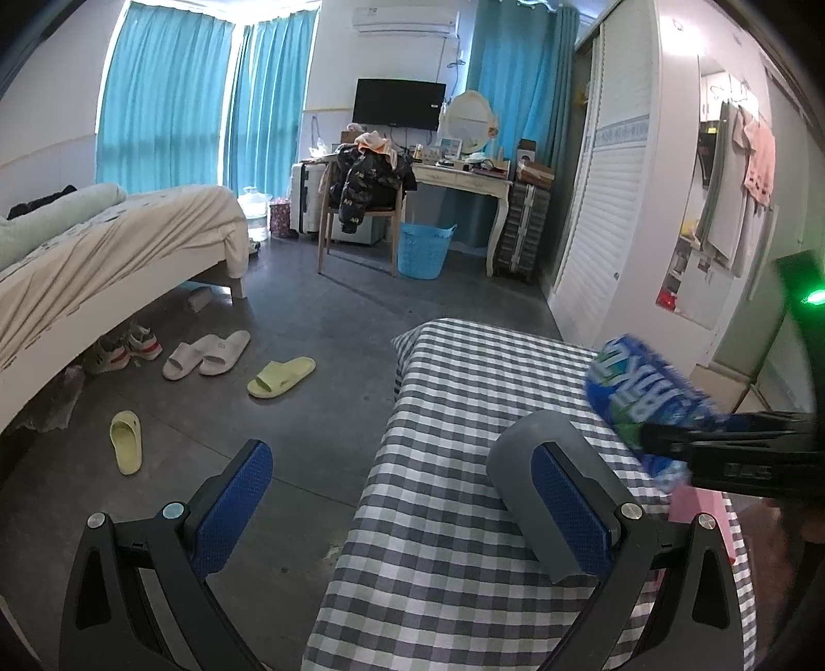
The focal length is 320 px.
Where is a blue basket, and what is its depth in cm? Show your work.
Position in the image: (422, 245)
Edge pixels: (398, 247), (446, 253)
Apparent size = √((446 - 398)² + (253 - 247)²) = 48 px
True size ≈ 29.0 cm
Depth = focal length · true size / apparent size = 320 · 29.0 / 48 = 193.3 cm
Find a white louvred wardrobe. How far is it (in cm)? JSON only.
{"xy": [611, 169], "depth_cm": 105.7}
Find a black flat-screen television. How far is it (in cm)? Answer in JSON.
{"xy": [402, 103], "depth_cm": 194.9}
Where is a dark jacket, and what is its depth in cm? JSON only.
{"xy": [367, 182], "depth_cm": 138.8}
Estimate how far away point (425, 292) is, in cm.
177.7
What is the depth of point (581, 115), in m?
1.565
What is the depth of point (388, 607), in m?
0.135
